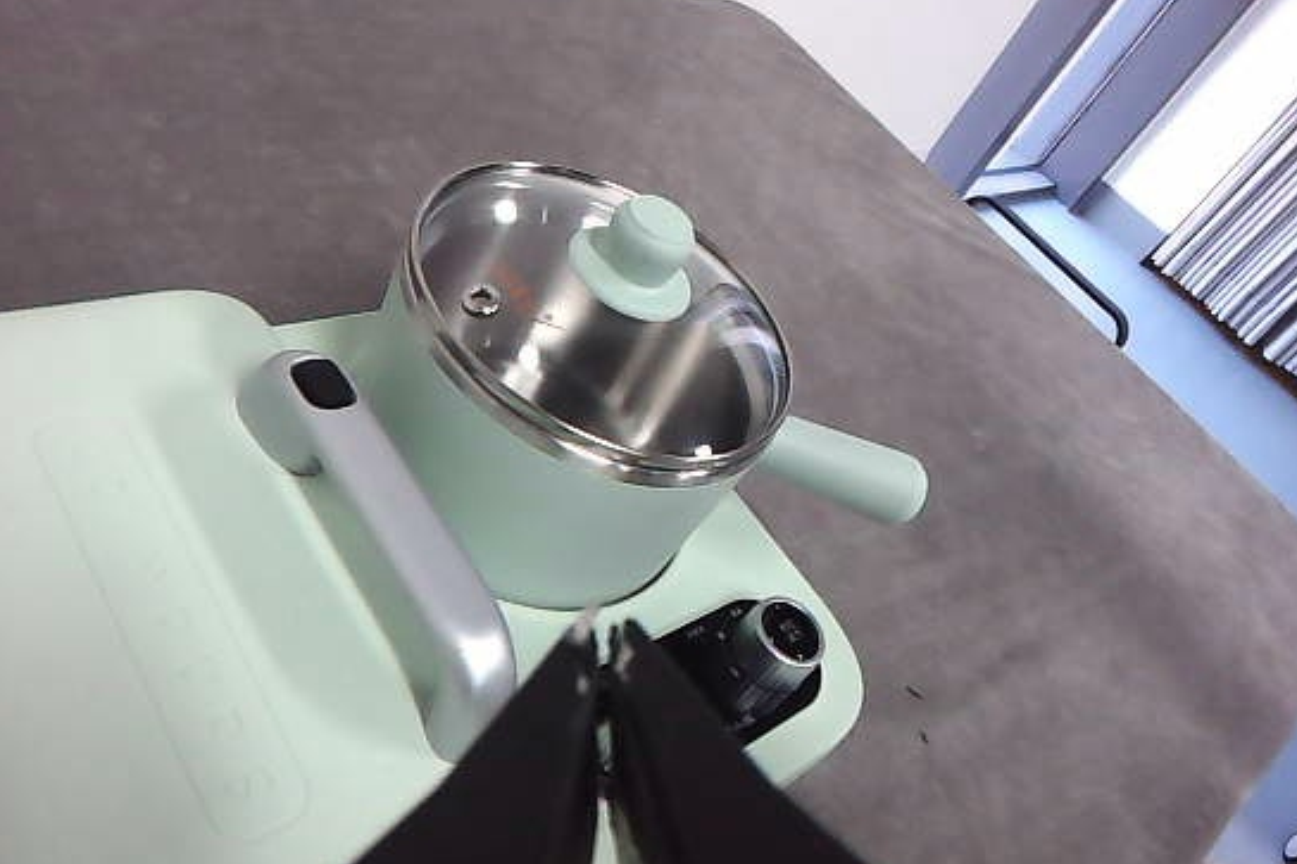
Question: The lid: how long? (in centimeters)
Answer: about 15.1 cm

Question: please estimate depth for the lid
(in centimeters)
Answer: about 38.9 cm

